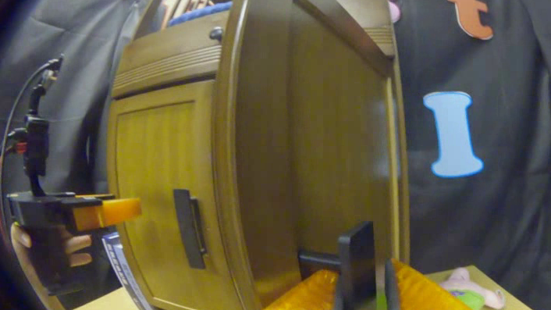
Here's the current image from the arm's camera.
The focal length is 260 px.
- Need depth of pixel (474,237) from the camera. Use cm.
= 56.0
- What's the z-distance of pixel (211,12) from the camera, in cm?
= 42.9
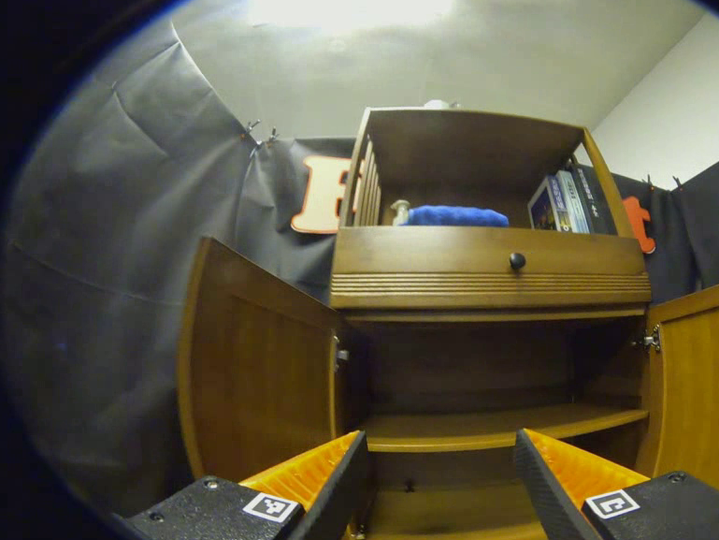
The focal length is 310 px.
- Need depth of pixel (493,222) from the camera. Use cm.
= 47.0
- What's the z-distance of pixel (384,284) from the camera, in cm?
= 43.7
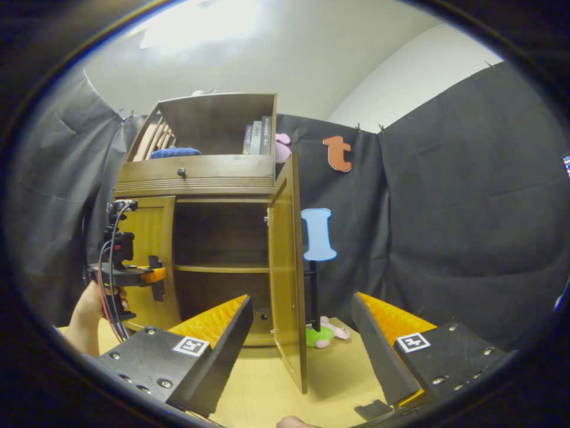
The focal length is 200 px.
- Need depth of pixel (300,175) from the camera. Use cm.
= 99.2
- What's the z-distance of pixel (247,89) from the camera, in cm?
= 197.5
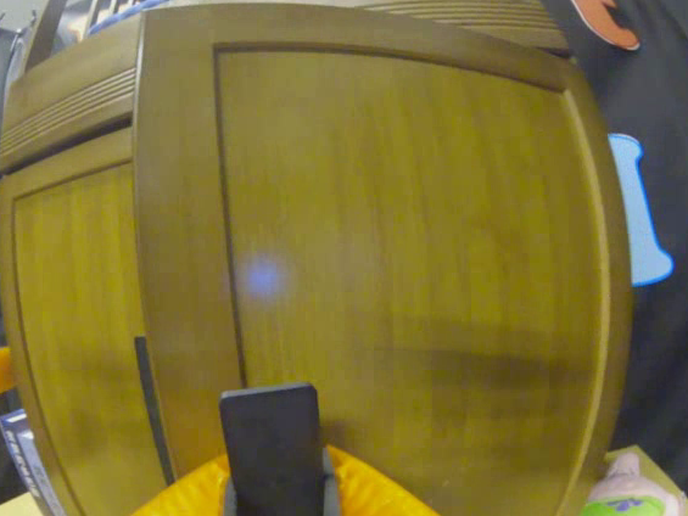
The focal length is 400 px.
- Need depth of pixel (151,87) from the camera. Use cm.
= 12.7
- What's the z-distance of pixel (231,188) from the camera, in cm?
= 14.4
